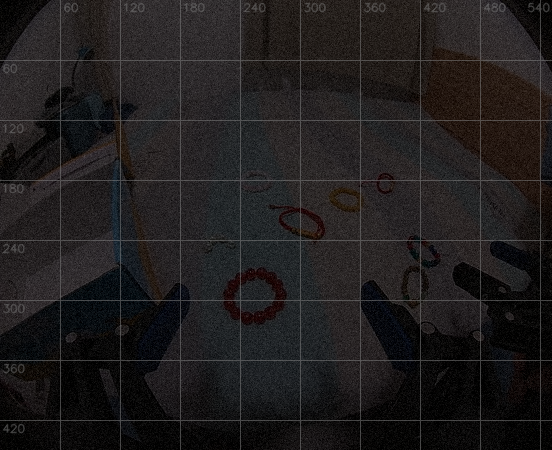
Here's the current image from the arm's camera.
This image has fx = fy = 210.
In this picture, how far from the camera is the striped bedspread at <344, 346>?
~19.6 centimeters.
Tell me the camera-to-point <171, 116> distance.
~82.4 centimeters.
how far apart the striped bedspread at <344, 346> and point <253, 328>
~10.3 centimeters.
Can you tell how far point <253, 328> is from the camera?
~21.2 centimeters.
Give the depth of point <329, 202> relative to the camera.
~36.5 centimeters.
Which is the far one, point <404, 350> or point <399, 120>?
Point <399, 120>.
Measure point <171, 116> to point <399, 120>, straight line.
~117.1 centimeters.
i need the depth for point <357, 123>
~78.4 centimeters.
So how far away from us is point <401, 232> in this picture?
~31.7 centimeters.
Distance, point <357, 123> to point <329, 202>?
~63.7 centimeters.
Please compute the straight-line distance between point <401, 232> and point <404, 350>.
~31.1 centimeters.
